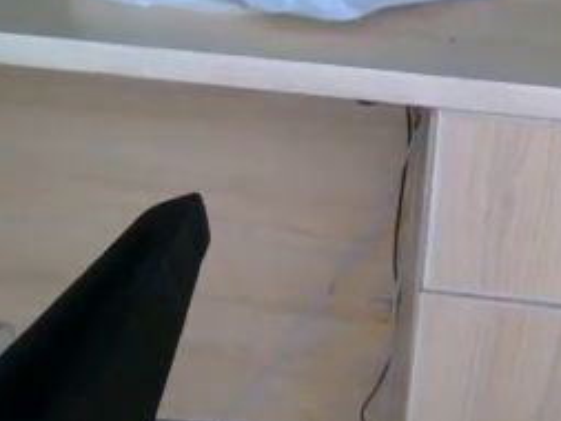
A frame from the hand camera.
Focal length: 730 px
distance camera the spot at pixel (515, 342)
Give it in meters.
~0.472m

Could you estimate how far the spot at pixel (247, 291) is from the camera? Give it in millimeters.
~1151mm

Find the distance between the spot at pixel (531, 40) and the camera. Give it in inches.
~16.5in

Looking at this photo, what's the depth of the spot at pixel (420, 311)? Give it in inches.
~18.9in

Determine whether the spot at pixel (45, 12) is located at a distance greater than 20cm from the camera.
yes

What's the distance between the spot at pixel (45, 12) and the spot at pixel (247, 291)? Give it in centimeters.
~73.3cm

